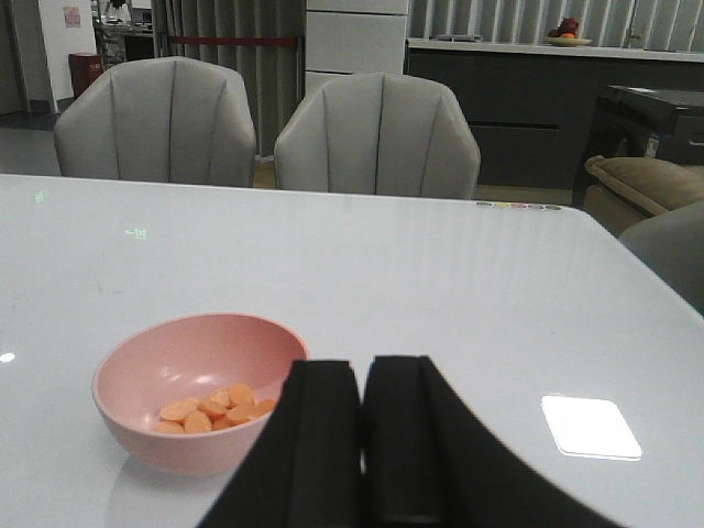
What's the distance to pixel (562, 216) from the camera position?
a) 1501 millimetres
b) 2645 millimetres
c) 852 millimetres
c
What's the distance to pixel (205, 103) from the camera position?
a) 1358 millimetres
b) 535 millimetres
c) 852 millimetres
a
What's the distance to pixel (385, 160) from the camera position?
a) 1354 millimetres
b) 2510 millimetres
a
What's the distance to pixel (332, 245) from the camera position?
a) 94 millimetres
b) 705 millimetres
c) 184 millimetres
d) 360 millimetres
b
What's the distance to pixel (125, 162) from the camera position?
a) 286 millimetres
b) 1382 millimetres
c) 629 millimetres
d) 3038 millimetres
b
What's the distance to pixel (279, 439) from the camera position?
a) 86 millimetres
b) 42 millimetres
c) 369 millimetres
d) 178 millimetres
a
